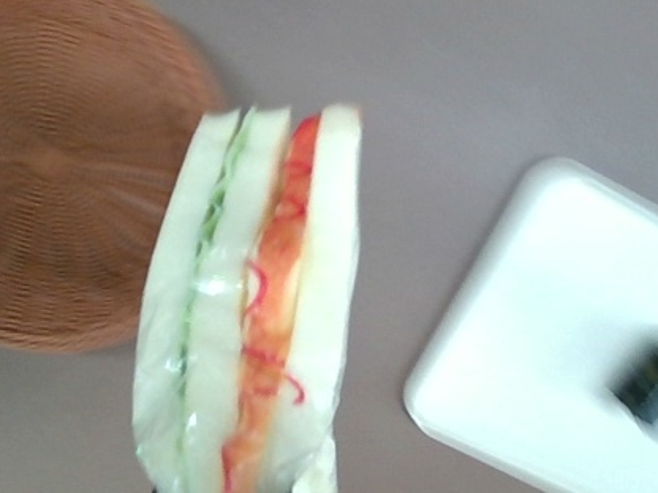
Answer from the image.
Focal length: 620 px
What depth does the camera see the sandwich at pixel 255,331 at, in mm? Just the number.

134

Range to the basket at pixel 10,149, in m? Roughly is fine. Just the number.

0.48

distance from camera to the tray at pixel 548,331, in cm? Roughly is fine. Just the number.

55

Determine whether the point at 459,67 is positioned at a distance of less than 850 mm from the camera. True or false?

True

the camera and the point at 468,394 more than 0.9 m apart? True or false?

False

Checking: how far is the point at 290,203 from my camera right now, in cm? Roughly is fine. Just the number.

15

